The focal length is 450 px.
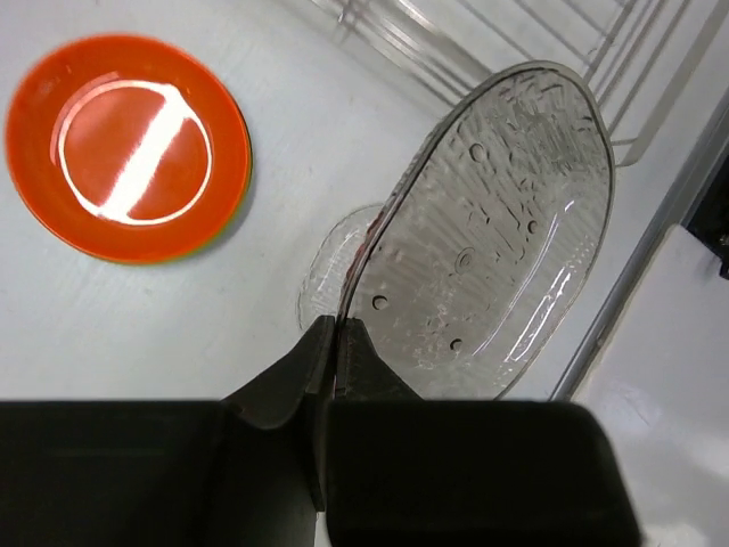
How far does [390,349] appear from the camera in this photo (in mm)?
182

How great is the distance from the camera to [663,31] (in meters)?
0.41

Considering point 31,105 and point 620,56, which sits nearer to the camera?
point 31,105

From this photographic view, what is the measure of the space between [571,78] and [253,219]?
249 mm

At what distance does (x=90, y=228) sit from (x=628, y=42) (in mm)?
476

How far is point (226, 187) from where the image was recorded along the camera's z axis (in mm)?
323

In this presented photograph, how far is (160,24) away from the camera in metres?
0.32

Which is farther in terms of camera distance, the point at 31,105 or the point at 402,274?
the point at 31,105

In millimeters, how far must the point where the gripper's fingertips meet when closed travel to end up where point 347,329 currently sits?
23

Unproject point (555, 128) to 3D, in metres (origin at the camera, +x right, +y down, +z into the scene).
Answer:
(0.074, -0.056, 0.165)

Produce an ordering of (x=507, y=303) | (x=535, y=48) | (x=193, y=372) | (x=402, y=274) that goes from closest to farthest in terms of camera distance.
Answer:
(x=402, y=274), (x=507, y=303), (x=193, y=372), (x=535, y=48)

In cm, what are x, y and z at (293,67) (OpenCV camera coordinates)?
(-4.8, -16.2, 34.4)

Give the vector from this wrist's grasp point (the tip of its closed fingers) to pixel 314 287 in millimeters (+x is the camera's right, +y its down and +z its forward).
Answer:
(-28, -9, 211)

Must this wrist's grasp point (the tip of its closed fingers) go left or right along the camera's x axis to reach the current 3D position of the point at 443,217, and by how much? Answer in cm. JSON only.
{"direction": "right", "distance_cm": 3.7}

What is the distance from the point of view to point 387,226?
5.85 inches

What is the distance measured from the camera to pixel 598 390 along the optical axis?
1.387 feet

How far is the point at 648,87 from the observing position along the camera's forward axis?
412mm

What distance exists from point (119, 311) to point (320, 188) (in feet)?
0.58

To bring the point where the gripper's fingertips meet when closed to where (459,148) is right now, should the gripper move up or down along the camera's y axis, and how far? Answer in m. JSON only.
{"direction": "up", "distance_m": 0.060}

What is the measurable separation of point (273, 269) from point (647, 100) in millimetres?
377

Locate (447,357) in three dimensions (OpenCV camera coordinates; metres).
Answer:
(0.042, 0.037, 0.206)

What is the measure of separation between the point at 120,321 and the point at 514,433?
354 mm

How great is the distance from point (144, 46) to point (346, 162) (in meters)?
0.16

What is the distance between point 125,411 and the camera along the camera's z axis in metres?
0.03

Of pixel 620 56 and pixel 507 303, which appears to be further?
pixel 620 56

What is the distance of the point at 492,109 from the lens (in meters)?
0.14

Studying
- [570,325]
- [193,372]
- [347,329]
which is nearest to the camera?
[347,329]
